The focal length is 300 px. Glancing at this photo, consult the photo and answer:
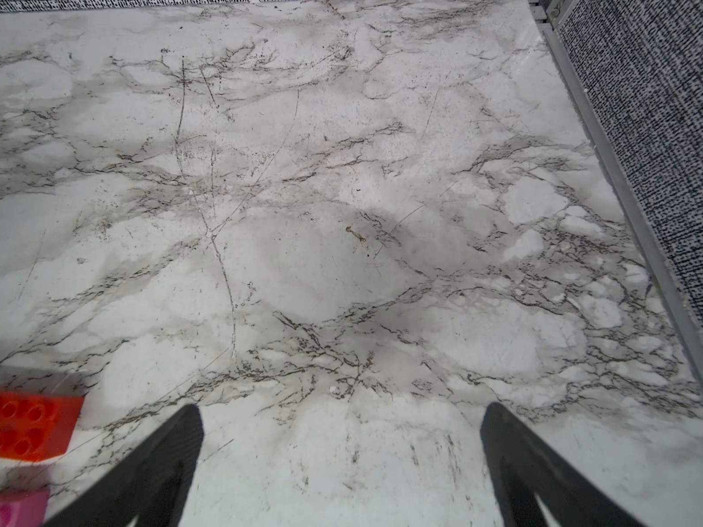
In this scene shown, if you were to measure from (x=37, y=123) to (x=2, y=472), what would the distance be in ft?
0.886

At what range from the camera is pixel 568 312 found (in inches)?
9.26

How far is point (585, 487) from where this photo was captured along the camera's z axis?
65 millimetres

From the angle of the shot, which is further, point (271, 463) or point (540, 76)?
point (540, 76)

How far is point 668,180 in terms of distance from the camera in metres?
0.298

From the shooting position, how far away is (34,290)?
0.217m

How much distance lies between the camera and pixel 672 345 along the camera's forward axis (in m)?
0.231

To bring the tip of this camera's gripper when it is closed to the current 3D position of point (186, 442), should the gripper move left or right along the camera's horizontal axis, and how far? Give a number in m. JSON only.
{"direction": "left", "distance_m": 0.047}

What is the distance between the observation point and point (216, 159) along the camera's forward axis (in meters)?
0.261

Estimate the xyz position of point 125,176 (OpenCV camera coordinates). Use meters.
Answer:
(-0.199, -0.072, 0.251)

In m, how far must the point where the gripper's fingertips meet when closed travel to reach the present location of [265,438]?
0.128

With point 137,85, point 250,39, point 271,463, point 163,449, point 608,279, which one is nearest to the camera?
point 163,449

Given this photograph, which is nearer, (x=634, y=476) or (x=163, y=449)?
(x=163, y=449)

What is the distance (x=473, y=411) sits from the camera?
20.9 centimetres

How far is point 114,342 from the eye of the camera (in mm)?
209

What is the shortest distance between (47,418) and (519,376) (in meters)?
0.309

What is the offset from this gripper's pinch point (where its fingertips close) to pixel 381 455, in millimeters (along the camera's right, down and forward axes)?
(22, 69, 100)

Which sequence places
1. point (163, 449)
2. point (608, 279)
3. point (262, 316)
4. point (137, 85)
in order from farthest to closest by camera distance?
point (137, 85), point (608, 279), point (262, 316), point (163, 449)

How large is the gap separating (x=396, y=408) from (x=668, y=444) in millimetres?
186

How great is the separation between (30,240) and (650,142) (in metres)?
0.583

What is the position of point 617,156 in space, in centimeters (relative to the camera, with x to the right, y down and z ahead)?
(30.5, -11.5, 34.5)

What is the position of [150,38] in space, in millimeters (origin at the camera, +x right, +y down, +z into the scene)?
(-216, -225, 303)

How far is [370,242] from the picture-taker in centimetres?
24.3

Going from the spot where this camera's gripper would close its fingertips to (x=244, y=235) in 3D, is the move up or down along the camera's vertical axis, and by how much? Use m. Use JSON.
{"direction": "up", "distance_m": 0.070}

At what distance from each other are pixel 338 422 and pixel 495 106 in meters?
0.307

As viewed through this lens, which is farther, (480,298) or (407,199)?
(407,199)

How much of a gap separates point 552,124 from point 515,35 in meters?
0.118
